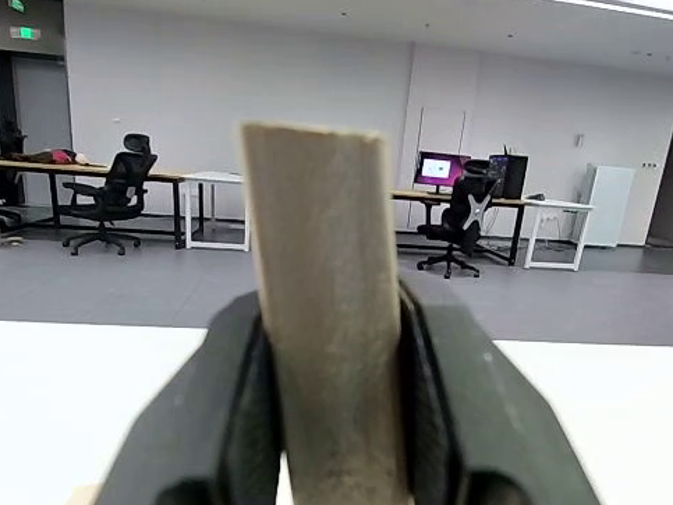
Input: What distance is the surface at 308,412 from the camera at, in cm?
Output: About 7.3 centimetres
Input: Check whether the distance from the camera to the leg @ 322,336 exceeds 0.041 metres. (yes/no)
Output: Yes
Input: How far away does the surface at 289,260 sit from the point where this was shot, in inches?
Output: About 2.7 inches
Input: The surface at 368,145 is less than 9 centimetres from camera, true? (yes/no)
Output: Yes
